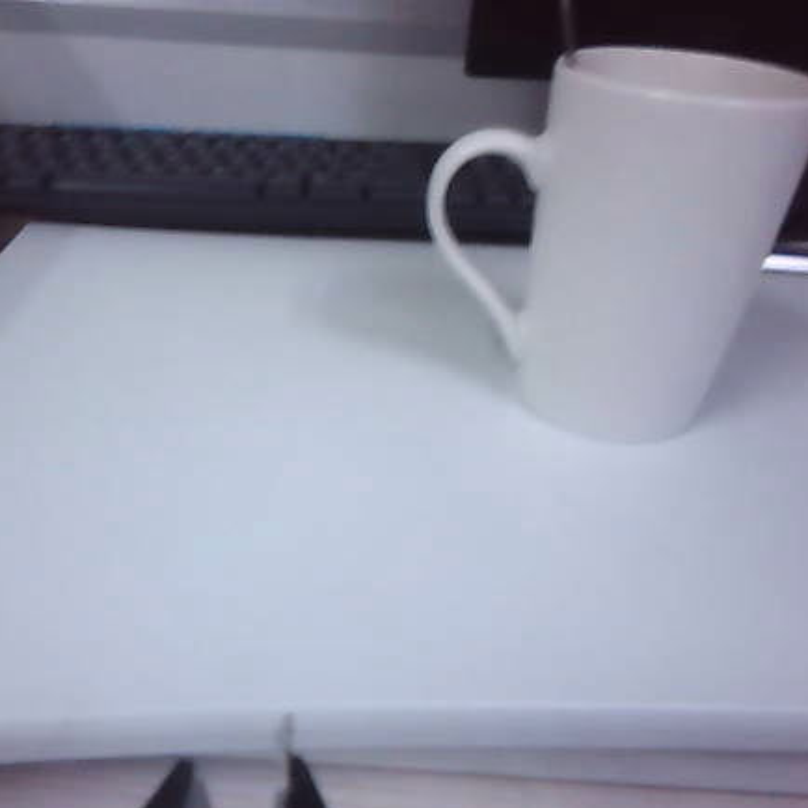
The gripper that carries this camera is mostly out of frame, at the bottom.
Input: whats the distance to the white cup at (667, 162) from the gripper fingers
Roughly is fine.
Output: 23 cm
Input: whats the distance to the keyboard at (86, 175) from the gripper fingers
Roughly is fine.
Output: 44 cm
